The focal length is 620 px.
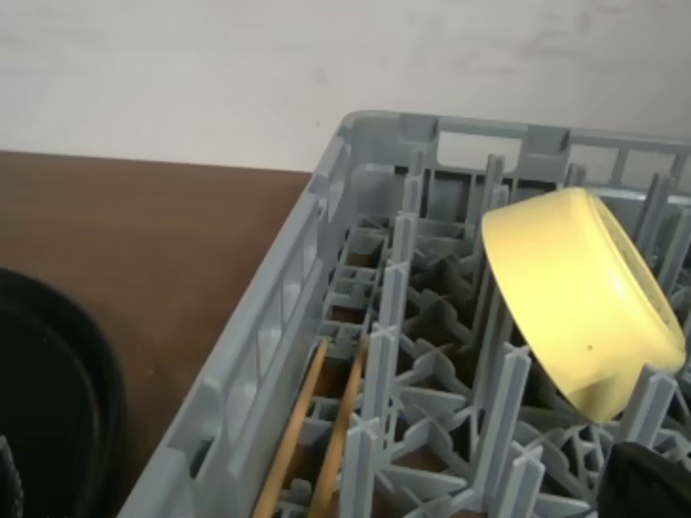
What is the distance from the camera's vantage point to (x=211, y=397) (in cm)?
21.3

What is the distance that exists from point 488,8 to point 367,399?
431mm

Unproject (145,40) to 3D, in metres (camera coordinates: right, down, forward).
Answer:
(-0.196, -0.214, 0.586)

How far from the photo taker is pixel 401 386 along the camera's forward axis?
1.140ft

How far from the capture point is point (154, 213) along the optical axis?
1.788 ft

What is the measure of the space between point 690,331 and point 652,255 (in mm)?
118

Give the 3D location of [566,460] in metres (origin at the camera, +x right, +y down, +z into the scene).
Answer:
(0.103, 0.095, 0.298)

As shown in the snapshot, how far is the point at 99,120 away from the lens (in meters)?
0.629

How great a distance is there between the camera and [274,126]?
621 millimetres

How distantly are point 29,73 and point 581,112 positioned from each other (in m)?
0.553

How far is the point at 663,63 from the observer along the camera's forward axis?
22.55 inches

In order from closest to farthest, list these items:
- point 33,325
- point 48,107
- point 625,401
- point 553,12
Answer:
1. point 625,401
2. point 33,325
3. point 553,12
4. point 48,107

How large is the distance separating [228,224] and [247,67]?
16.9cm

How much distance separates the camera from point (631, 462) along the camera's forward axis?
0.090m

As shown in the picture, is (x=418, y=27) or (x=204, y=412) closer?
(x=204, y=412)

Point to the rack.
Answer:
(257, 357)

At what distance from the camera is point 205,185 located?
1.975 feet

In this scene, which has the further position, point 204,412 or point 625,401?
point 625,401
